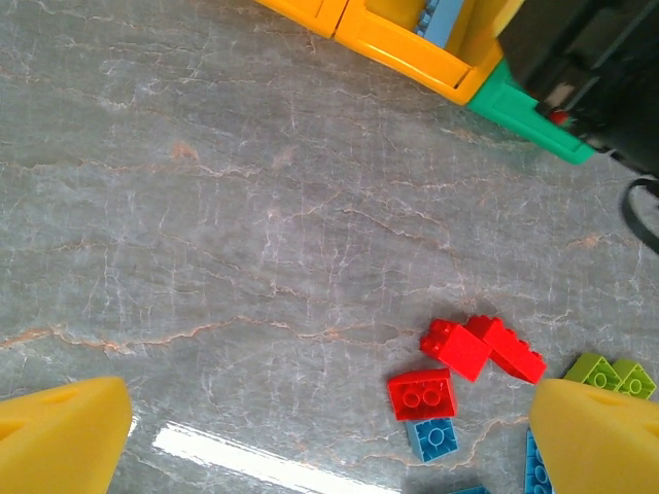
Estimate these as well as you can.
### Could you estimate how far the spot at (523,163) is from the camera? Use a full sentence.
In this image, the depth of the spot at (523,163) is roughly 37.5 cm.

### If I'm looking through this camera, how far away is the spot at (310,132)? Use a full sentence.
Seen from the camera, the spot at (310,132) lies at a depth of 32.7 cm.

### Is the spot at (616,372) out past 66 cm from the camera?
no

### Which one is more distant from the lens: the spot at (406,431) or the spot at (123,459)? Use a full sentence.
When the spot at (406,431) and the spot at (123,459) are compared by camera distance, the farther is the spot at (406,431).

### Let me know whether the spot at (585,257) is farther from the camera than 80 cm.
no

